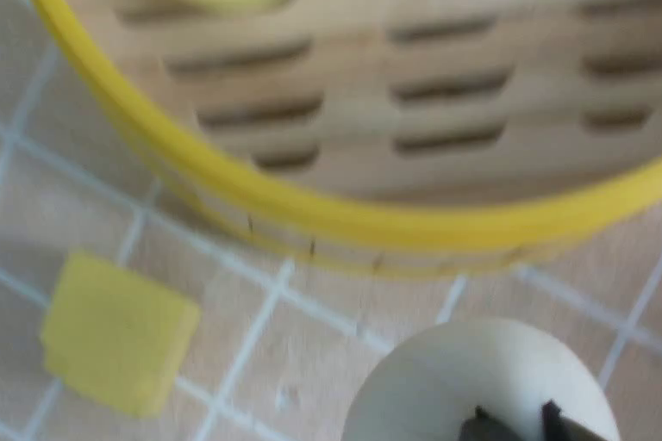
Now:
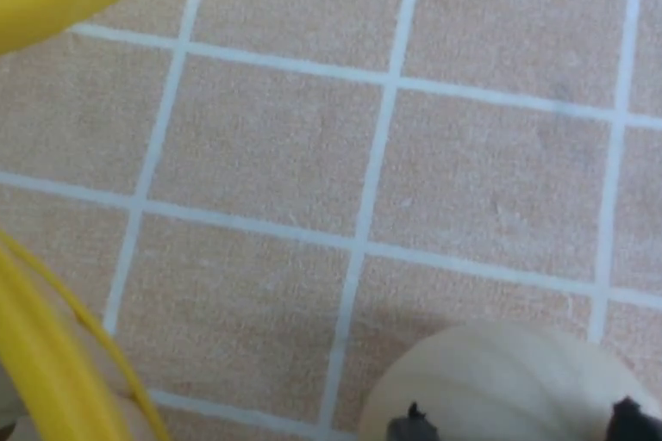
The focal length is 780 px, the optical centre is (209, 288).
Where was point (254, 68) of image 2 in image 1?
out of view
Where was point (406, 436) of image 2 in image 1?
on the gripper
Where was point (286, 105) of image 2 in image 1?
out of view
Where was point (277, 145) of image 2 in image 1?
out of view
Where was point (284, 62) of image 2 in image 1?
out of view
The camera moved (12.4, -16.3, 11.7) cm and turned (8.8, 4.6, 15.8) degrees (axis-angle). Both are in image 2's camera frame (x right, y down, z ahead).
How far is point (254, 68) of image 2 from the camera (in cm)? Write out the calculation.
In image 1: out of view, so can't triangulate
Estimated depth ≈ 17.4 cm
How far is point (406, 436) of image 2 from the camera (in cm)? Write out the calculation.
In image 1: it moves with the camera, so can't triangulate
Estimated depth ≈ 10.4 cm
